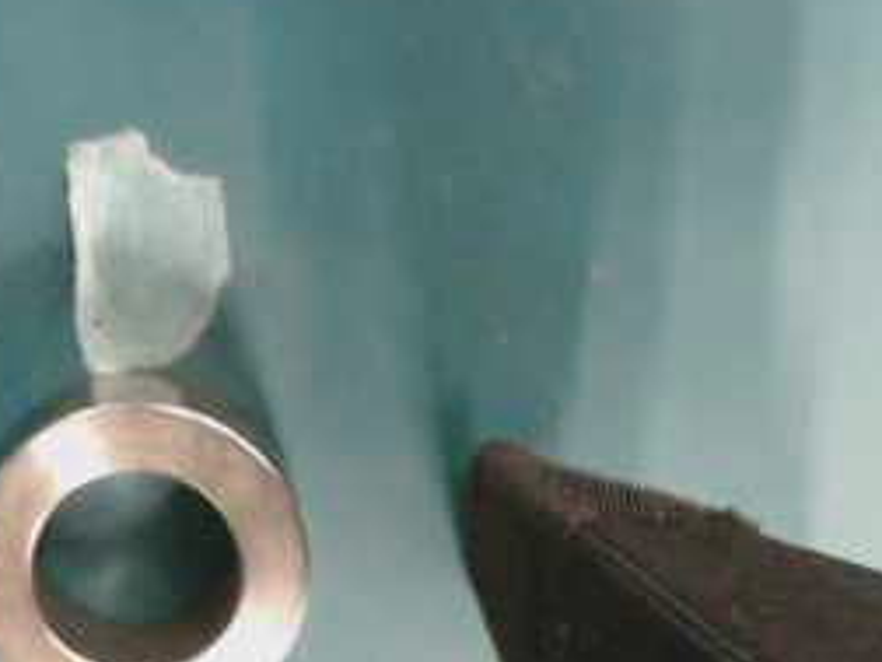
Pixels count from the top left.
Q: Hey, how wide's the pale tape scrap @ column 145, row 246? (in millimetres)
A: About 11 millimetres.
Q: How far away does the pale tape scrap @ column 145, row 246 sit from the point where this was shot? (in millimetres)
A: About 150 millimetres.
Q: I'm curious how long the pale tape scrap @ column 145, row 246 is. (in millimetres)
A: About 16 millimetres.
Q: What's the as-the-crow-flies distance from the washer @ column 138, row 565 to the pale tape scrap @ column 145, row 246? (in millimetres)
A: About 23 millimetres.
